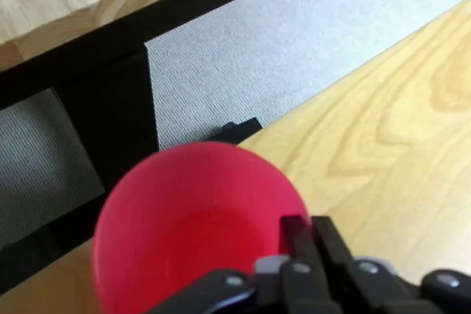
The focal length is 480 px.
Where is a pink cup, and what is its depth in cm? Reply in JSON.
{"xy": [194, 205], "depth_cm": 19.1}
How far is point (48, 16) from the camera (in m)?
0.354
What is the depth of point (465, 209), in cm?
29.6
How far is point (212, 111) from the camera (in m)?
1.178
